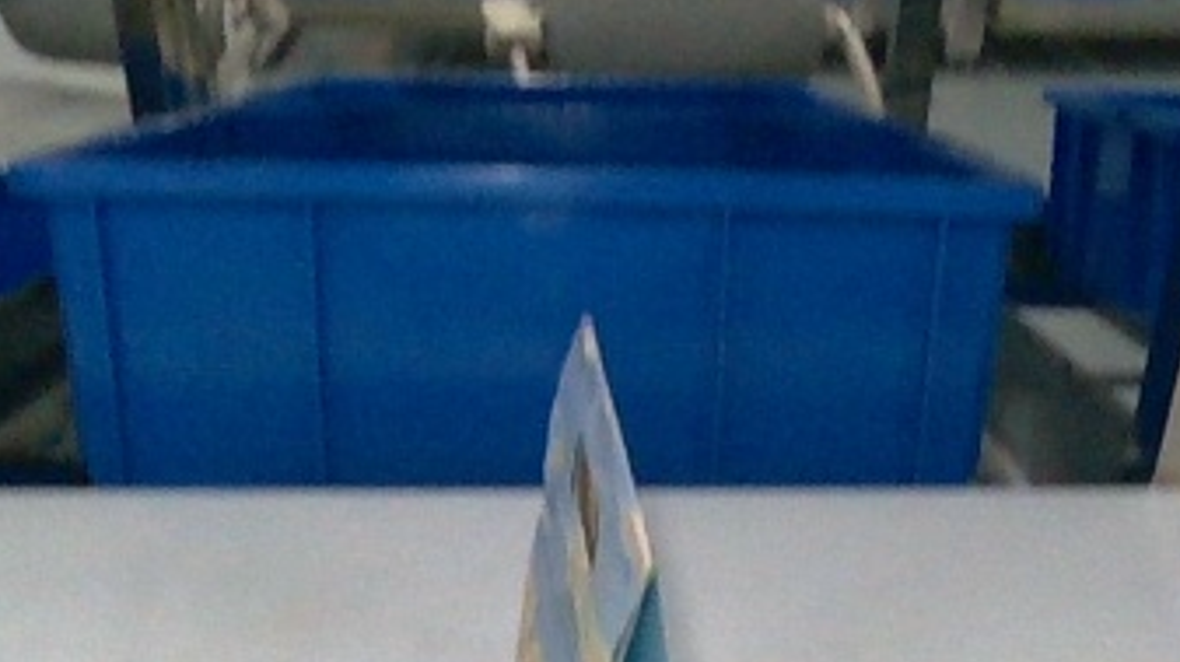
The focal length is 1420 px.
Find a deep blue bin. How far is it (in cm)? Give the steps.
Location: (327, 281)
Opposite edges: (61, 281), (999, 281)
Size in pixels = 999 - 61 = 938 px
Real size ≈ 43.1 cm
Distance from the camera = focal length · real size / size in pixels = 1420 · 43.1 / 938 = 65.2 cm
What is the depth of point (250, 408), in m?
0.665
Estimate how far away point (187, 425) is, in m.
0.668
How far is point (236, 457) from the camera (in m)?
0.674
